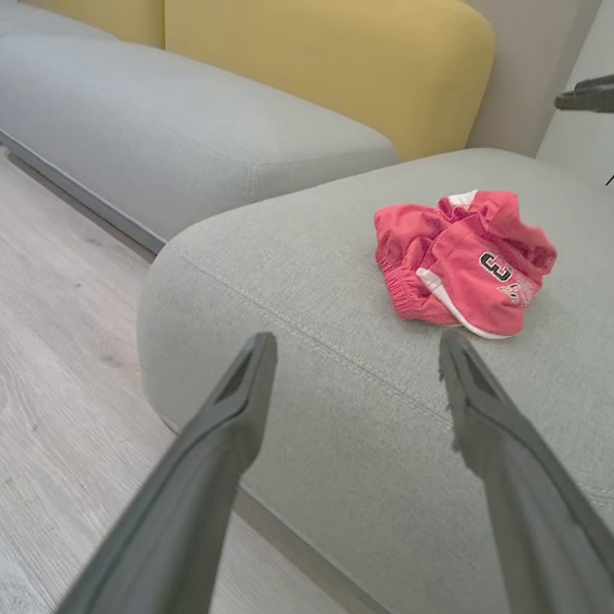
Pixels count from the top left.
If things can only be pushed rightward in the camera's view, which of the seat at (358, 476) or the clothing at (464, 258) should be pushed to widen the gap between them? Answer in JSON.
Answer: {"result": "the clothing"}
Suppose the clothing at (464, 258) leans over sideways onto the seat at (358, 476). Which side of the clothing at (464, 258) should be propped, left or right, camera's view? Answer in JSON.
Answer: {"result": "left"}
If someone viewed this photo upside down, would the seat at (358, 476) look higher than the clothing at (464, 258) to them? Answer in JSON.
Answer: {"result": "yes"}
